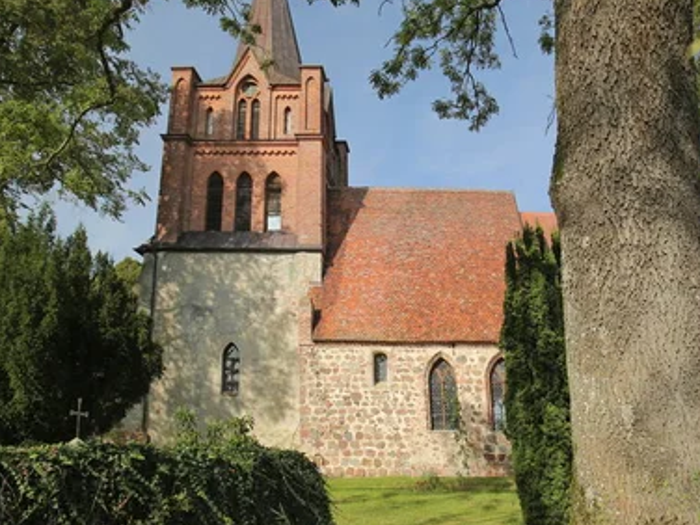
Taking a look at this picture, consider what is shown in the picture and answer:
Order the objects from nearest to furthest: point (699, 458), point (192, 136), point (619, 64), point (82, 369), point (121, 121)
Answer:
point (699, 458) → point (619, 64) → point (82, 369) → point (121, 121) → point (192, 136)

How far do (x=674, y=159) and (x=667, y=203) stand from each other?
0.26m

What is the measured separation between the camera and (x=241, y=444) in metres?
8.11

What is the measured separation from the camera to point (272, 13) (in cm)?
2617

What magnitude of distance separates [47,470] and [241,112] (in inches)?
782

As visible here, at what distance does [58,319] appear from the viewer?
14502 mm

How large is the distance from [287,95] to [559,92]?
69.5ft

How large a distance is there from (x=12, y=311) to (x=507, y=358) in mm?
9813

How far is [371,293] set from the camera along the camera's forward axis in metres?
21.7

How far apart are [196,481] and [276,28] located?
22.1 meters

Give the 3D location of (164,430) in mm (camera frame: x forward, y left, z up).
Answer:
(20599, 5417, -4959)

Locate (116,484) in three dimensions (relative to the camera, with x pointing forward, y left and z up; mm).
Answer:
(6043, 2002, -1916)

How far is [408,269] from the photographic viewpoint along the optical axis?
22.2 m

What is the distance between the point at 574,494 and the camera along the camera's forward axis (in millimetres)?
3404

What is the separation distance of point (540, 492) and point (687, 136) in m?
6.41

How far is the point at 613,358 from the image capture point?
130 inches

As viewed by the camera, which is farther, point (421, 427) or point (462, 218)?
point (462, 218)

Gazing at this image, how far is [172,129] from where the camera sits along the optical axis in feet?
77.2

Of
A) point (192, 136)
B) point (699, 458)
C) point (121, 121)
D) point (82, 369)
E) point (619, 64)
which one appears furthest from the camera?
point (192, 136)

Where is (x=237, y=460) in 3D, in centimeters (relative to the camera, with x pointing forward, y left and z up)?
(731, 118, -209)

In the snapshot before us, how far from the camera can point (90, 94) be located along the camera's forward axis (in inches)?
410

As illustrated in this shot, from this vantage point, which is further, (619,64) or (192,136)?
(192,136)

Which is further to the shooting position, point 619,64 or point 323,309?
point 323,309
